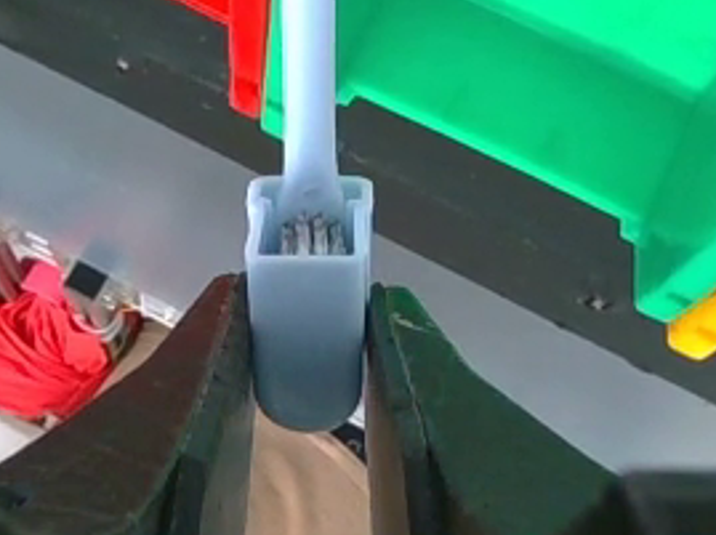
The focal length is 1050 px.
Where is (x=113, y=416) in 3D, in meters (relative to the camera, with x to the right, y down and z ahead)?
(-0.021, 0.013, 0.092)

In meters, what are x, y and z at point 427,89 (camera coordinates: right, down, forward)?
(0.021, -0.054, 0.316)

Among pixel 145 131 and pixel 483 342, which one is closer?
pixel 145 131

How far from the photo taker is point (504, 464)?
0.269 ft

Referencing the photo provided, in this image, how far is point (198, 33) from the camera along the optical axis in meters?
0.43

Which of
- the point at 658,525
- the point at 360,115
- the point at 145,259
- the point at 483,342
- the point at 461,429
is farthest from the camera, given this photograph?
the point at 145,259

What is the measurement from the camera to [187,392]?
98 millimetres

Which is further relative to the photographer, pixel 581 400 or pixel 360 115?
pixel 581 400

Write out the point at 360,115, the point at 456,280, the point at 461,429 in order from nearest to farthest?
the point at 461,429 → the point at 360,115 → the point at 456,280

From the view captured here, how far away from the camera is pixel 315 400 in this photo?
13.2 centimetres

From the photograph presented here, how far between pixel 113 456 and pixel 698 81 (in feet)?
0.87

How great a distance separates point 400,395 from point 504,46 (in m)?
0.24

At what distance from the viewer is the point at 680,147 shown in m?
0.31

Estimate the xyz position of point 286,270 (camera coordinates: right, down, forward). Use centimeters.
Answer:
(-0.8, 0.0, 12.4)

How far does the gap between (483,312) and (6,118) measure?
32.1 cm

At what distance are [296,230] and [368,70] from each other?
195 millimetres

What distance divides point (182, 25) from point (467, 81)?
16.1 cm

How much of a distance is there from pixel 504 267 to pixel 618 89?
185 mm

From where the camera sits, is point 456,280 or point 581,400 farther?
point 581,400

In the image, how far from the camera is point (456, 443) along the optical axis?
8.7cm

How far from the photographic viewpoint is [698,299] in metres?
0.26

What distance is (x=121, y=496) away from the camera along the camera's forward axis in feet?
0.24

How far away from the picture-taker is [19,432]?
1.16m
